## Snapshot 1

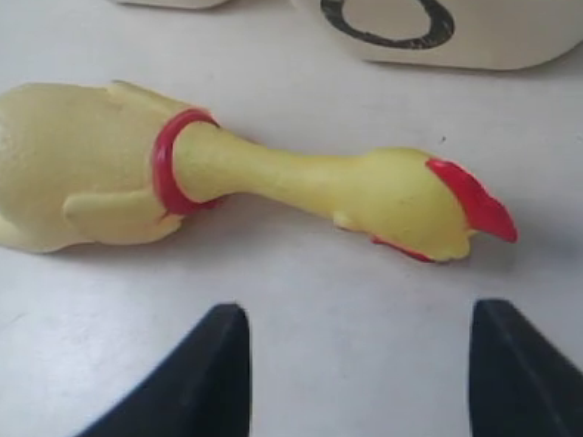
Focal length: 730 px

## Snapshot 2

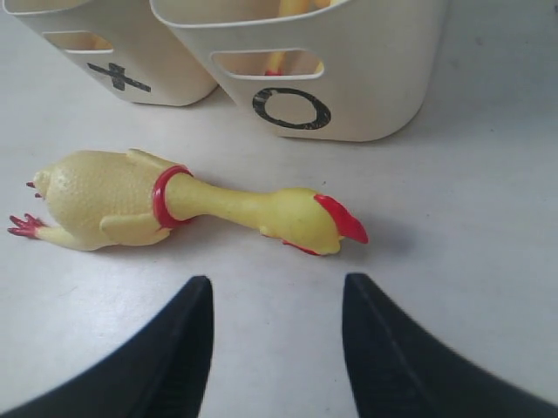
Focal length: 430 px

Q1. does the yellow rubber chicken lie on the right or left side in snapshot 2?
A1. left

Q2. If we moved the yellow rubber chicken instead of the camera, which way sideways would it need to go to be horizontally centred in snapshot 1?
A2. right

